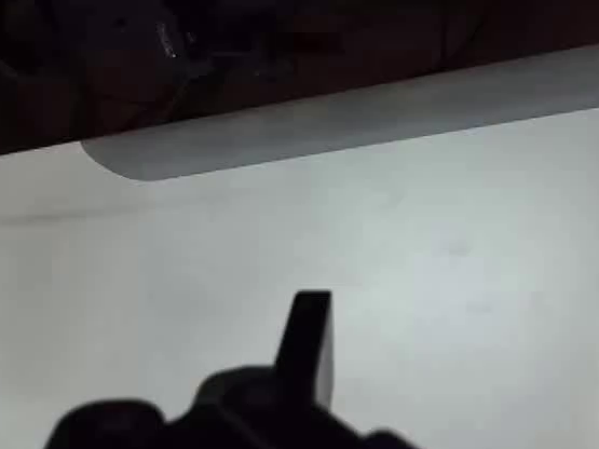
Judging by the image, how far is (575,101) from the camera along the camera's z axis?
441 mm

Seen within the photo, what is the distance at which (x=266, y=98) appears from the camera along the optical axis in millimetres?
509

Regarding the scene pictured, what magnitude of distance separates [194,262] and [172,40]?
0.525ft

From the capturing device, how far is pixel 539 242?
469 mm

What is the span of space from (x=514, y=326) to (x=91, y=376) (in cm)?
31.7

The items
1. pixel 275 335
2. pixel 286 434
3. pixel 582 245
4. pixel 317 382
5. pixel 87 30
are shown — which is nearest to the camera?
pixel 286 434

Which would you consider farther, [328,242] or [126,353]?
[126,353]

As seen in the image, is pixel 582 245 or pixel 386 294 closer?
pixel 582 245

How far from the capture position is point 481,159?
46.8 centimetres

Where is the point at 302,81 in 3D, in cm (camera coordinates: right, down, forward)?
(0.3, -8.9, 49.5)

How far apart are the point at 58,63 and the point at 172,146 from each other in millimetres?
90

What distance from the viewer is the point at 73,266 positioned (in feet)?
1.93

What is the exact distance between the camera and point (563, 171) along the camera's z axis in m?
0.45

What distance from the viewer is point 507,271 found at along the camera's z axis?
0.48 metres

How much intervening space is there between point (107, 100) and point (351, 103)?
169mm

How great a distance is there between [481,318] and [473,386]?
0.05m

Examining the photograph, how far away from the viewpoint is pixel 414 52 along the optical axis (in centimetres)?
46.5

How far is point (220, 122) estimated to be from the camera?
522 millimetres

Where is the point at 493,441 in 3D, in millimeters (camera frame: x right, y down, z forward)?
(129, 145, 514)

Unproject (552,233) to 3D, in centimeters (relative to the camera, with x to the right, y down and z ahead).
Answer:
(15.3, 0.5, 46.5)

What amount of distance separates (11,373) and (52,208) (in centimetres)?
14.3

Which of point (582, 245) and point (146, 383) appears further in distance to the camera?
point (146, 383)

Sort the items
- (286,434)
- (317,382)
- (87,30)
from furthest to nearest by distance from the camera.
1. (87,30)
2. (317,382)
3. (286,434)
